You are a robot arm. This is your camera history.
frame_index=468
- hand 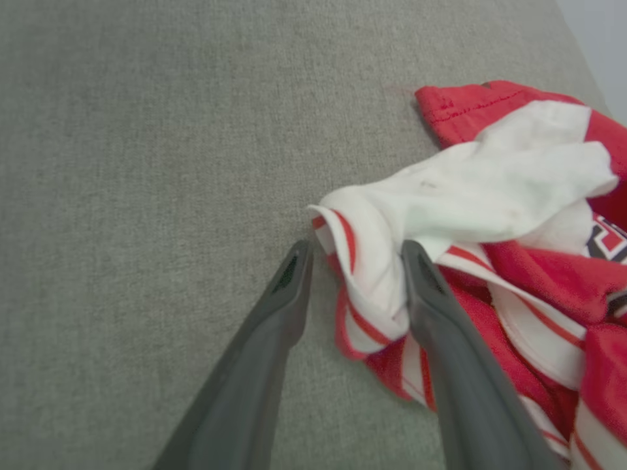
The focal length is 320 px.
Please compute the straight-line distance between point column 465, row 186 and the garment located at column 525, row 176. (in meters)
0.021
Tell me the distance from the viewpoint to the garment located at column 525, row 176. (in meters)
0.104
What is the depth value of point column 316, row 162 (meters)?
0.136
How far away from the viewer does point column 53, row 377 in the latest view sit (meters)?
0.103
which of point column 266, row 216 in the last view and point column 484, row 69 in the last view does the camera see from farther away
point column 484, row 69 in the last view
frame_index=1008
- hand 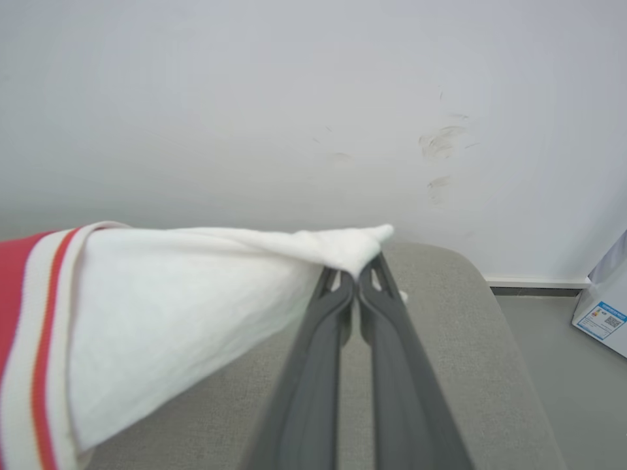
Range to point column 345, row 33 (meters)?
0.475
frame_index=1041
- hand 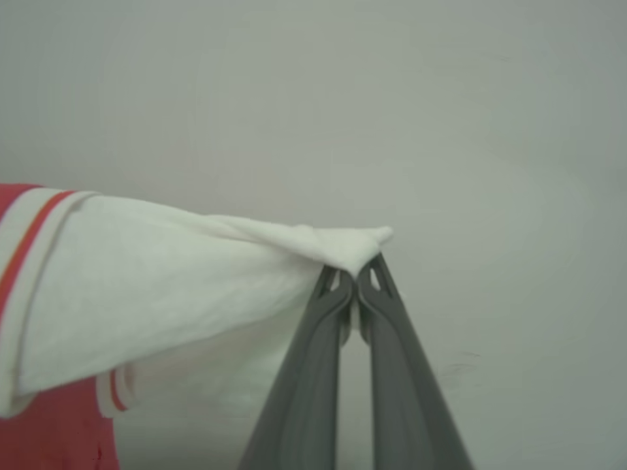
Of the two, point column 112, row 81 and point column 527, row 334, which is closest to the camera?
point column 112, row 81
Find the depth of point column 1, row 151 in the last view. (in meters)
0.365
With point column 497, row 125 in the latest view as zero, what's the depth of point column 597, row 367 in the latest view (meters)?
0.129
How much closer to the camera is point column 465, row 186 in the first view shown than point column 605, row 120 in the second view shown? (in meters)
0.414
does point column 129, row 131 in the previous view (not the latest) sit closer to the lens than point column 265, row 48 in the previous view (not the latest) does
nope
